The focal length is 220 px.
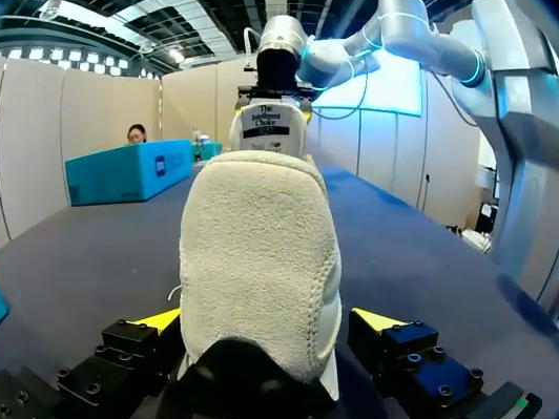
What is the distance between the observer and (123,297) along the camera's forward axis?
158 mm

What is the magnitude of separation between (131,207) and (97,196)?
159 mm

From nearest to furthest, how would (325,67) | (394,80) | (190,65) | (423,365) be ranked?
(423,365)
(325,67)
(394,80)
(190,65)

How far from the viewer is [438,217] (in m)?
2.195

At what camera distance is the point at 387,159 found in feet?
6.885

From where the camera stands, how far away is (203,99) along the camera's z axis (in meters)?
2.321

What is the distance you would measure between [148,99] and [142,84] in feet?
0.766

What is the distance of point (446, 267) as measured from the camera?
8.61 inches

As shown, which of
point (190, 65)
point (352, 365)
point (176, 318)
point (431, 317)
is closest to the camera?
point (176, 318)

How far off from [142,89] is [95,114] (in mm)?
770

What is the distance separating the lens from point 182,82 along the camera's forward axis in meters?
2.283

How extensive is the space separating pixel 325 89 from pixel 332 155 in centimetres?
174.2

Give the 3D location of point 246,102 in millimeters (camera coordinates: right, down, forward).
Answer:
(-56, -189, 355)

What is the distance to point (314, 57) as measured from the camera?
1.399ft

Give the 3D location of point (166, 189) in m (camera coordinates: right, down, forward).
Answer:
(-0.322, -0.062, 0.578)

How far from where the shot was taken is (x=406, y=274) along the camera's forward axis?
21.1 cm

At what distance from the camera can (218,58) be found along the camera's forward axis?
377.0cm

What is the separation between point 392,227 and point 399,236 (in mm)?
37

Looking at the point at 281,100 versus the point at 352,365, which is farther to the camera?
the point at 281,100

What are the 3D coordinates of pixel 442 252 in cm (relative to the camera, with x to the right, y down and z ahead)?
(23.9, 5.7, 25.5)

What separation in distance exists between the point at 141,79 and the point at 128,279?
2.994 meters

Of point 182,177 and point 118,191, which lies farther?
point 182,177
